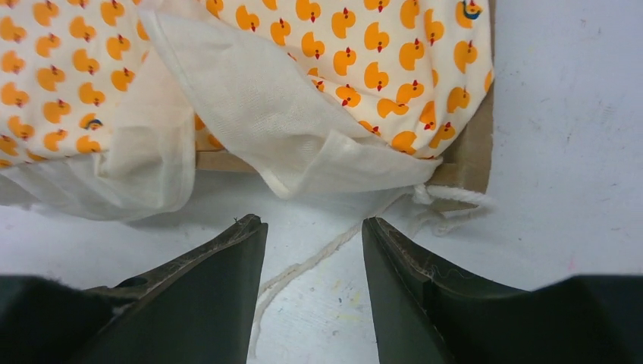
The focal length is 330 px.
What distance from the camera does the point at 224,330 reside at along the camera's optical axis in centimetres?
9.0

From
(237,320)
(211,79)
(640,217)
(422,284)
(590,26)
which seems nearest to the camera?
(422,284)

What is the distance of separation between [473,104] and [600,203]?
0.217 meters

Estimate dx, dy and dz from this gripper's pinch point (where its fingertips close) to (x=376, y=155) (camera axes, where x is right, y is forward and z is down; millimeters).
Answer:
(32, 14, -31)

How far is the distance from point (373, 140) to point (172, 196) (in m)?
0.152

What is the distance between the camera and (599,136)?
0.294 meters

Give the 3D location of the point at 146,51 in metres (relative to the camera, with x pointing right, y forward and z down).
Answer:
(-0.119, 0.225, -0.090)

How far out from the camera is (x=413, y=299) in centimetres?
7.5

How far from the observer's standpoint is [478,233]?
30.2cm

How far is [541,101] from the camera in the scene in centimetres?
30.6

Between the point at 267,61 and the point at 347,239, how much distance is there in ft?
0.676

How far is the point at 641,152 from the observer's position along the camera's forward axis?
0.286 meters

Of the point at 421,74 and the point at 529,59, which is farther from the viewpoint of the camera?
the point at 529,59

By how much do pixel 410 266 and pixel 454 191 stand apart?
0.352 ft

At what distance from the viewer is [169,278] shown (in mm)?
76

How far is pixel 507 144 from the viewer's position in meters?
0.307

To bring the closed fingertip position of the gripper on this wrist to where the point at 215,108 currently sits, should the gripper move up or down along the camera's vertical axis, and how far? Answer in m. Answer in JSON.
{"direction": "up", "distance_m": 0.056}

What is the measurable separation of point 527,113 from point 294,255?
26.2cm

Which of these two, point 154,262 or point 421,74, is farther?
point 154,262

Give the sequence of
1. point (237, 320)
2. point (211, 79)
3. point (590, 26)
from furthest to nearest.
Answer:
point (590, 26)
point (211, 79)
point (237, 320)

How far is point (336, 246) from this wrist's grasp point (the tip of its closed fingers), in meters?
0.180

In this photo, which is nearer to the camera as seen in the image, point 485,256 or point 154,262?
point 485,256

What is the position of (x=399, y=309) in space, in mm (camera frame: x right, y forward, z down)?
(22, 88, 34)

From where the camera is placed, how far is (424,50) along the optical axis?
6.93 inches

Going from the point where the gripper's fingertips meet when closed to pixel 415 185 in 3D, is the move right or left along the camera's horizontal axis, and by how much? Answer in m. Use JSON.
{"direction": "right", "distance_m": 0.059}

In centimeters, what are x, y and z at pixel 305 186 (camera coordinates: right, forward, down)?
(-0.7, 17.6, 0.2)

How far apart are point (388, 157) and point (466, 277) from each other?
0.312ft
